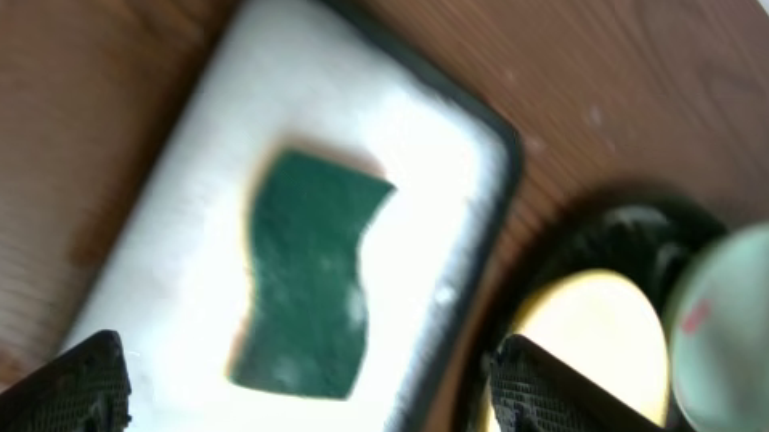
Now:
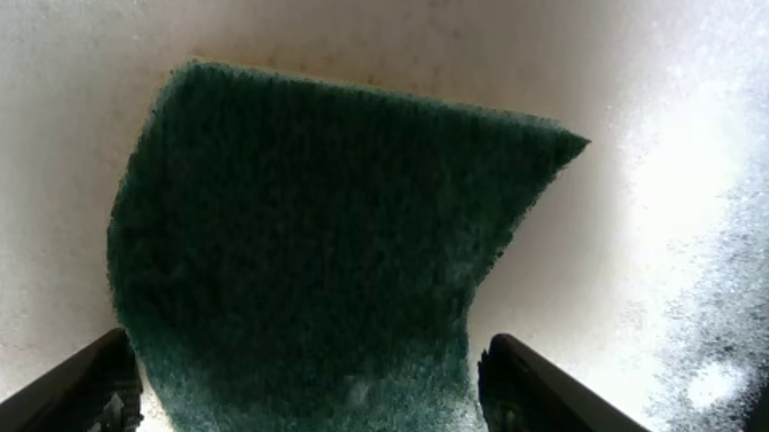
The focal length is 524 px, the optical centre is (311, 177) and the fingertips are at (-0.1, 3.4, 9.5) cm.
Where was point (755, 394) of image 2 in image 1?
[461, 300]
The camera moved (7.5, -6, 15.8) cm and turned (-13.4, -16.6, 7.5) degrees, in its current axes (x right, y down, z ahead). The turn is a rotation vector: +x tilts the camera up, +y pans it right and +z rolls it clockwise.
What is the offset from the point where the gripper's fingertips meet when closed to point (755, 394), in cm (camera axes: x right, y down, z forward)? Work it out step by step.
Same point in image 1: (461, 300)
Lens distortion: small
Without the rotation = (461, 300) rotated by (13.4, 16.6, -7.5) degrees = (649, 149)
Shift in y = 149 − 394 = -245 px
Pixels from centre = 149 − 177 = -28 px
Depth = (focal length × move down − pixels from centre × move ahead) ÷ shift = (524 × (-6) − (-28) × 15.8) ÷ (-245) = (-3144 − (-442.4)) ÷ (-245) = -2701.6 ÷ (-245) = 11.0 cm
Right of the camera ≈ 9.5 cm
Down from the camera ≈ 4.6 cm
From the fingertips = (right, down, depth) − fingertips = (9.5, 4.6, 11.0) − (-0.1, 3.4, 9.5) = (9.6, 1.2, 1.5) cm
Between the fingers? no
